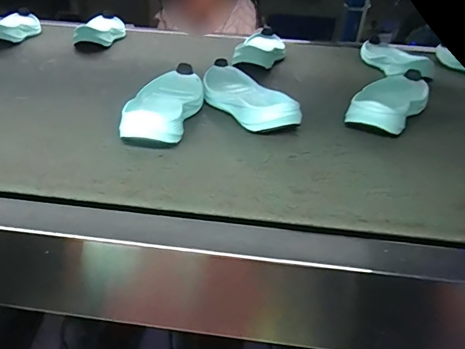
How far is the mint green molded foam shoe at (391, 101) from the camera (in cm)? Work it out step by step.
Edge pixels: (349, 105), (426, 105)
Physical size parallel to the image plane ≈ 10.9 cm
Size in the image = 426 − 349 = 77 px
Focal length ≈ 410 px
Depth = focal length × physical size ÷ size in the image = 410 × 10.9 ÷ 77 = 58.0 cm
